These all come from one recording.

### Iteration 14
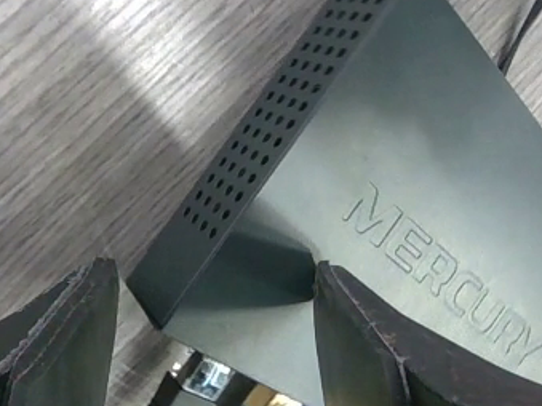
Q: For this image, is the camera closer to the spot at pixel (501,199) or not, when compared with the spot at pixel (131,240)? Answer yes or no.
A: no
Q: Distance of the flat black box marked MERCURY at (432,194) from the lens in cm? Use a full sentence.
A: From the viewpoint of this photo, the flat black box marked MERCURY at (432,194) is 16.5cm away.

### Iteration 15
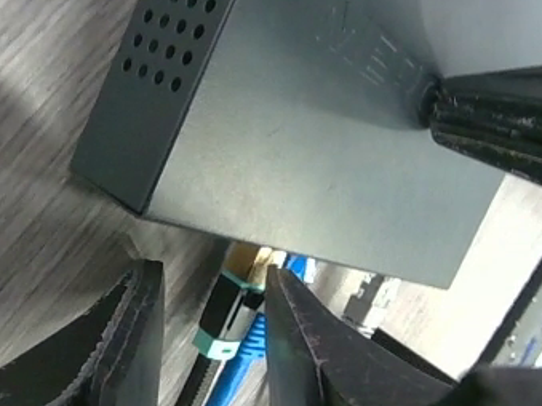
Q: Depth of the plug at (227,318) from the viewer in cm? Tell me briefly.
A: Measured from the camera, the plug at (227,318) is 15.1cm away.
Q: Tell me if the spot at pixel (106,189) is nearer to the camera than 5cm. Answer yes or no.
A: no
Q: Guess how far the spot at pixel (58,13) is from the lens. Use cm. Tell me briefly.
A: The spot at pixel (58,13) is at a depth of 10.9cm.
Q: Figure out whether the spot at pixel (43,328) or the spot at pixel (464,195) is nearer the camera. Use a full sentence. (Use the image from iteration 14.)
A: Between the spot at pixel (464,195) and the spot at pixel (43,328), the one more in the foreground is the spot at pixel (43,328).
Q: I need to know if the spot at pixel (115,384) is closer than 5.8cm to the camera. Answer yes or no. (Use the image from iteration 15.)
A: no
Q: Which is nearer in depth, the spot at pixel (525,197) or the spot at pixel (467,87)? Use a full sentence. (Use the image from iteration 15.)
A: Checking the spot at pixel (525,197) against the spot at pixel (467,87), the one with less depth is the spot at pixel (467,87).
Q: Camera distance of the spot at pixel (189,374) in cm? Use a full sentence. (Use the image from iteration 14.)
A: From the lens, the spot at pixel (189,374) is about 15.3cm away.
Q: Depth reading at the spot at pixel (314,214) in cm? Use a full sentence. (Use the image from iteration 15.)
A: The camera is separated from the spot at pixel (314,214) by 14.7cm.
